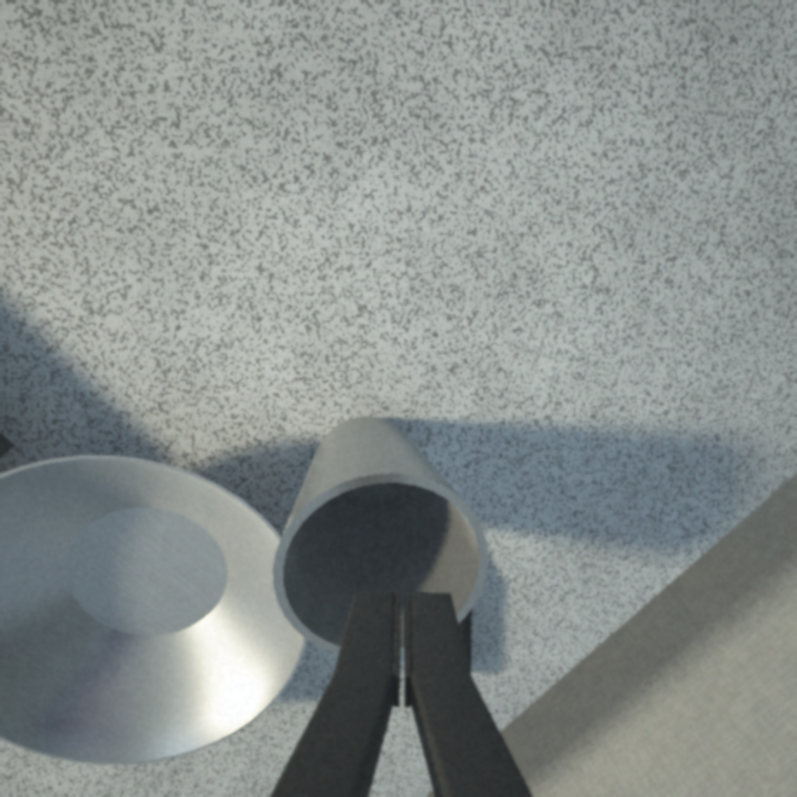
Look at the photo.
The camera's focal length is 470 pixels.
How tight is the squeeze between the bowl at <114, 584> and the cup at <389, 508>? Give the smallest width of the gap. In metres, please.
0.010 metres
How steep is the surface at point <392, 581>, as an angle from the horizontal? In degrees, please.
82 degrees
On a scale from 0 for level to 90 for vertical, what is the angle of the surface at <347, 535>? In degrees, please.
82 degrees
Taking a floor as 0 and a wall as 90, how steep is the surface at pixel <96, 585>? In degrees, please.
0 degrees
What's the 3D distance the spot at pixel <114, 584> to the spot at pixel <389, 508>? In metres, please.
0.132 metres
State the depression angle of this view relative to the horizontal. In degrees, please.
71 degrees
